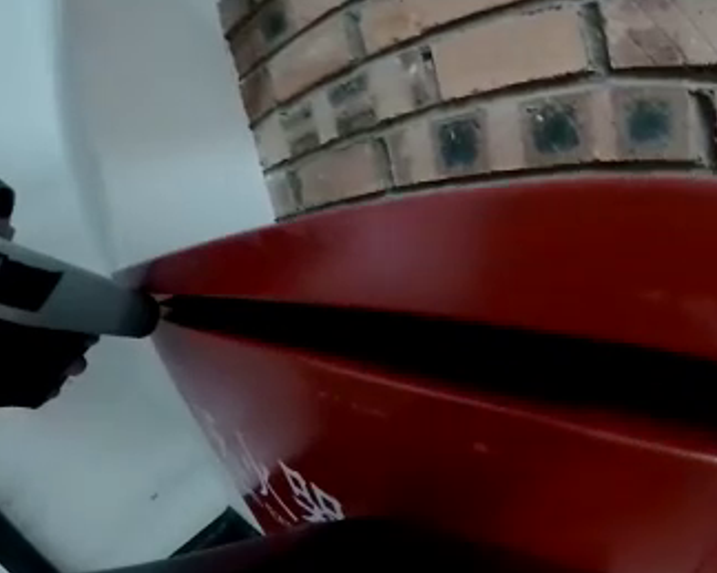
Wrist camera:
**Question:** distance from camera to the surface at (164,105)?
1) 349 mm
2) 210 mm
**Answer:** 1) 349 mm

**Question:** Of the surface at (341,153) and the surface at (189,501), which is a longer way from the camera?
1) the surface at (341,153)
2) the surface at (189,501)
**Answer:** 2) the surface at (189,501)

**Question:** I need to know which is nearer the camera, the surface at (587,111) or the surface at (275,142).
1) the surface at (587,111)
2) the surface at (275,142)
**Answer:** 1) the surface at (587,111)

